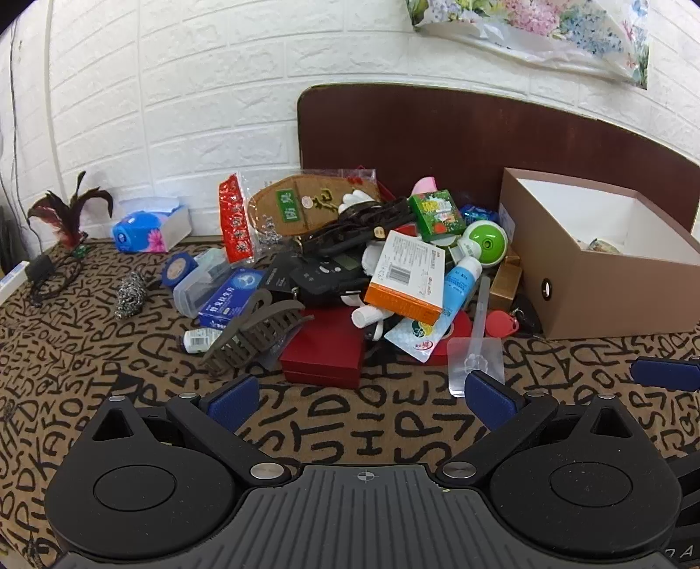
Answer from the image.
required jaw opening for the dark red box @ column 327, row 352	6.7 cm
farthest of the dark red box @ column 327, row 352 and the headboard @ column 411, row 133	The headboard
